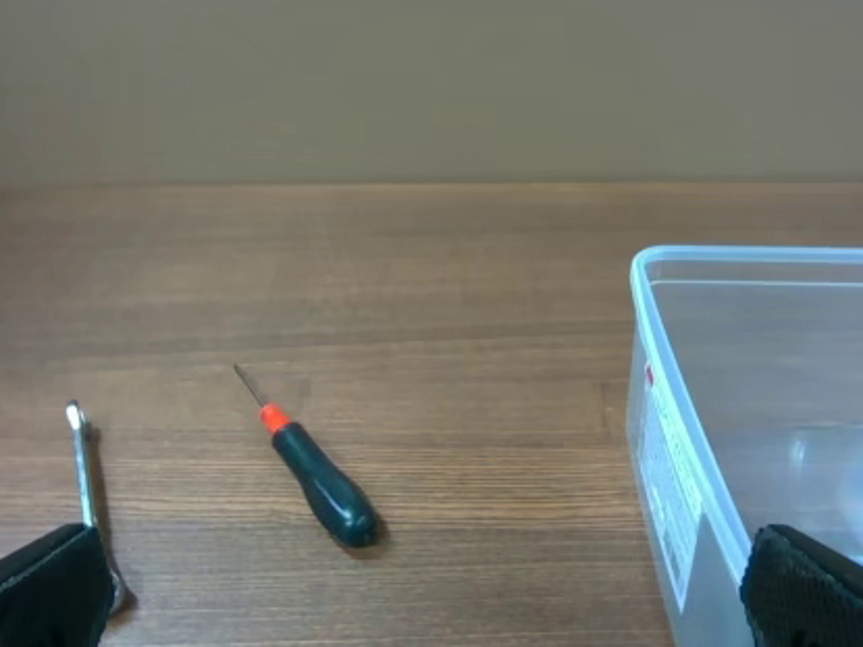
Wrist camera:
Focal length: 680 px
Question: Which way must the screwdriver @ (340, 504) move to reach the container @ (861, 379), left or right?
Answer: right

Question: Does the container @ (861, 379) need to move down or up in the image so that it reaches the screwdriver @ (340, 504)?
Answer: down

